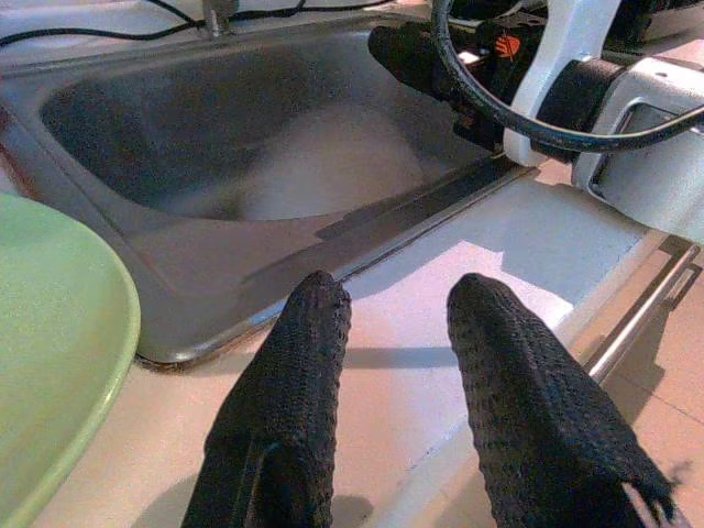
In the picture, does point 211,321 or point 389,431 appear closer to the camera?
point 389,431

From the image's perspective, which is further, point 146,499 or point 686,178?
point 686,178

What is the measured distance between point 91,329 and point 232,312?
0.043 metres

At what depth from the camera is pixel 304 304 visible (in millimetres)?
86

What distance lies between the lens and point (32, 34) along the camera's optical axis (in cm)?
43.2

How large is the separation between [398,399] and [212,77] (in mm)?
465

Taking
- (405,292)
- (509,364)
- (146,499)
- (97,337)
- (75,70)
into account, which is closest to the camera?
(509,364)

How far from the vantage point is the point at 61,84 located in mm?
377

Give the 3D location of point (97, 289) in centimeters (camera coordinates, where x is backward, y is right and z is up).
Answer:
(-15.0, -8.8, -0.8)

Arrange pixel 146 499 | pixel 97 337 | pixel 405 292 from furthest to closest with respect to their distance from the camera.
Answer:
pixel 405 292 → pixel 97 337 → pixel 146 499

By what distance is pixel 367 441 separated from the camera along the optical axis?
0.125 meters

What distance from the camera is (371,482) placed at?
11.6cm

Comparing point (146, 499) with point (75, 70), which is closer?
point (146, 499)

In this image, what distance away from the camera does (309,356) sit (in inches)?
2.82

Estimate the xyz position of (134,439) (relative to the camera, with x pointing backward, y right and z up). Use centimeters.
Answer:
(-12.3, -6.1, -4.8)

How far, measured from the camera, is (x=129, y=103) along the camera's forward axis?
43.2cm

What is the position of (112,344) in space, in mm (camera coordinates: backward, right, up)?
(-133, -73, -24)

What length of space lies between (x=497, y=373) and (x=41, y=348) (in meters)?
0.136

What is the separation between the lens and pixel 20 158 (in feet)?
0.854

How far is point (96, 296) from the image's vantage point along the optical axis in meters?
0.148

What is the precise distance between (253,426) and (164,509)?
0.232ft

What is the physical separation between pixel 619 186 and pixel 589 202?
26 mm

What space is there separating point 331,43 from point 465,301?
0.565 meters
